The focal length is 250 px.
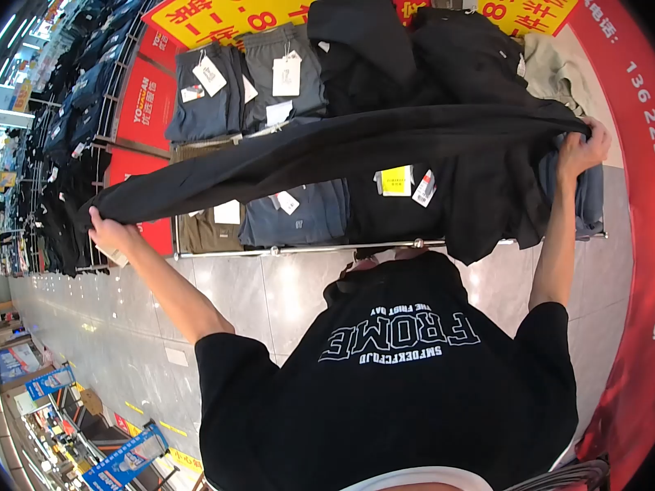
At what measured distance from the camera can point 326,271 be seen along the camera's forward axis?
1464mm

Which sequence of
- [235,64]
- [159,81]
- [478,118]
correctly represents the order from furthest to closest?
[159,81] → [235,64] → [478,118]

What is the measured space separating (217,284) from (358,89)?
1.524m

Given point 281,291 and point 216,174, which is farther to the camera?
point 281,291

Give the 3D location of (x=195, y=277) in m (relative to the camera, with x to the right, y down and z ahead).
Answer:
(-0.971, 0.237, 1.661)

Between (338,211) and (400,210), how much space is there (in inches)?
6.45

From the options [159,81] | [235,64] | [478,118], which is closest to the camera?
[478,118]

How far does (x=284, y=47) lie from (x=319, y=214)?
0.512 m

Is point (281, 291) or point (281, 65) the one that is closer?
point (281, 65)

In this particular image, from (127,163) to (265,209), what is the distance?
1.189 metres

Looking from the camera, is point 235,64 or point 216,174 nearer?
point 216,174

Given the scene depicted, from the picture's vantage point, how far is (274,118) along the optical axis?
2.001 ft

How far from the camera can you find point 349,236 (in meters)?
0.645

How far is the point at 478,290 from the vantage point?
4.190 feet

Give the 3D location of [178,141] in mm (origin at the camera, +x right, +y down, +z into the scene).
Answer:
(-474, -336, 656)

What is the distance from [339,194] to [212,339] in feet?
1.480

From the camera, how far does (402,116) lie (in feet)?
1.007

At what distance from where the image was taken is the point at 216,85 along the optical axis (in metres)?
0.597

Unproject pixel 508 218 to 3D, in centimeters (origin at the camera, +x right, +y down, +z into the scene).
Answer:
(41.9, -6.4, 47.1)

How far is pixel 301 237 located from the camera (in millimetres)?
663

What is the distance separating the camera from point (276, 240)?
2.173ft

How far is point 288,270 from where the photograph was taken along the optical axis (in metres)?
1.495

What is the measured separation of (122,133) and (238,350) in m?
1.539
